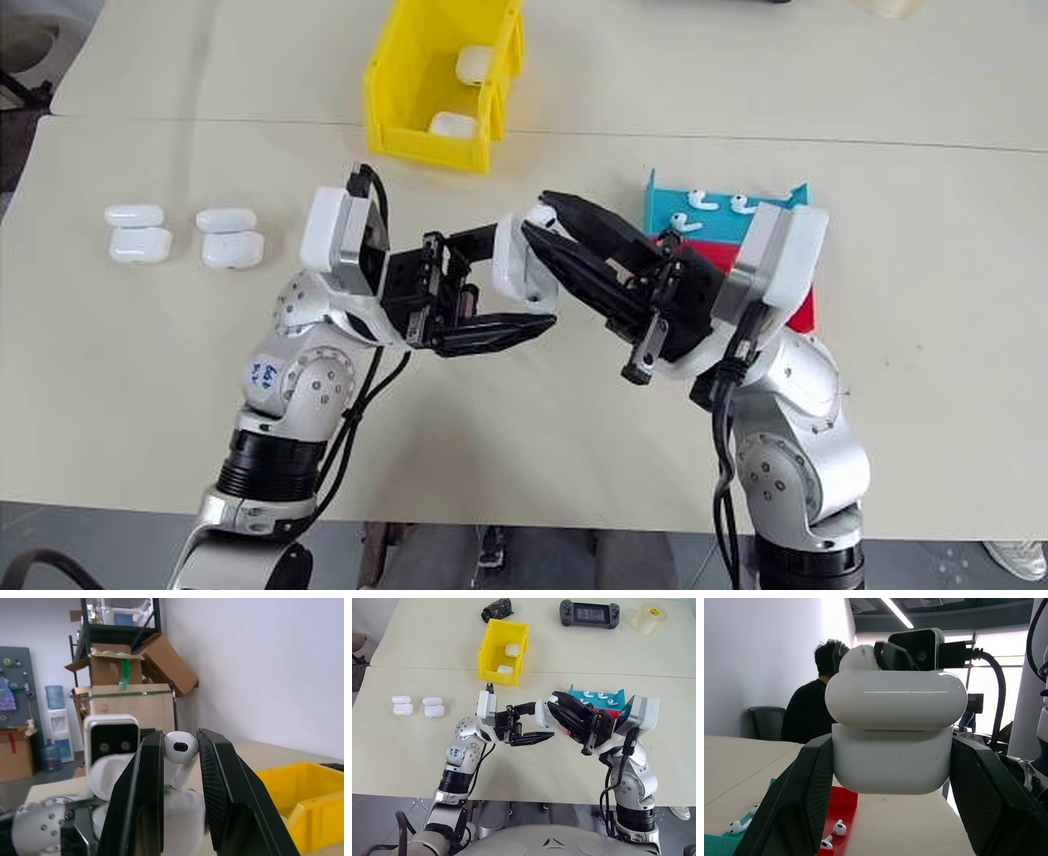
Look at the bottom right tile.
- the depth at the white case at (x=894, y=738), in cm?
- Depth: 8.4 centimetres.
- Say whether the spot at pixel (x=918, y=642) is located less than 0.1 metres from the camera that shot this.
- no
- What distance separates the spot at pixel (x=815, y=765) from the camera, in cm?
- 7.0 centimetres.
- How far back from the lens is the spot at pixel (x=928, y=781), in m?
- Roughly 0.084 metres.
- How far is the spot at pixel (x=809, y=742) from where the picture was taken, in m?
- It's roughly 0.084 metres from the lens.
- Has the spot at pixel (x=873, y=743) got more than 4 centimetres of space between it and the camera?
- yes
